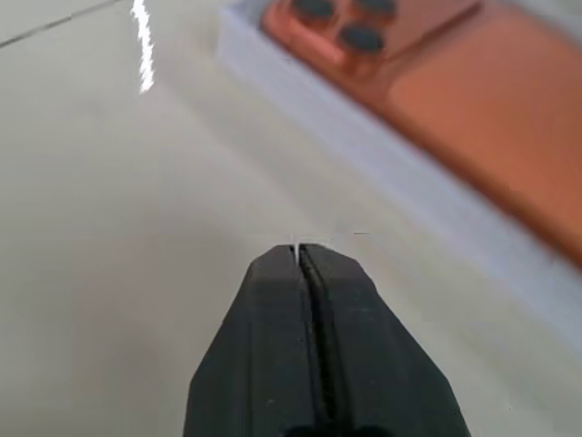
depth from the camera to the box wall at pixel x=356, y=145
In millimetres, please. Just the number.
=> 154
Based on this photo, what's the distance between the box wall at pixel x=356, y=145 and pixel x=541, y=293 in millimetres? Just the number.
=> 60
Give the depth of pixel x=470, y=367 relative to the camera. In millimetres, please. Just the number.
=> 127
